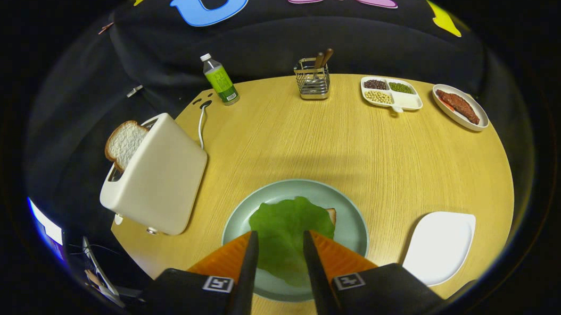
the bread seen at (x=331, y=214) distance from the toaster seen at (x=156, y=179): 26.9 centimetres
the bread seen at (x=331, y=214) depth: 21.5 centimetres
the bottle seen at (x=220, y=79) vs point (x=355, y=178) closest: Point (x=355, y=178)
the toaster seen at (x=156, y=179) depth estimate: 22.4 centimetres
the plate seen at (x=351, y=227) vs point (x=240, y=133) nearer: The plate seen at (x=351, y=227)
point (x=313, y=43) distance from viewpoint: 45.6 centimetres
more remote of point (x=356, y=43) and point (x=349, y=169): Point (x=356, y=43)
